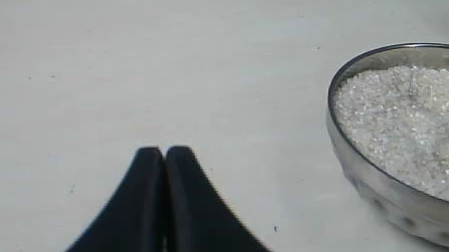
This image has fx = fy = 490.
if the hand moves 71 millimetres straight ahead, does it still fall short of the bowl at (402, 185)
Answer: Yes
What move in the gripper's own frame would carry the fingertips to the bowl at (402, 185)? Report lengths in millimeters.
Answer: 130 right, 90 down, 127 forward
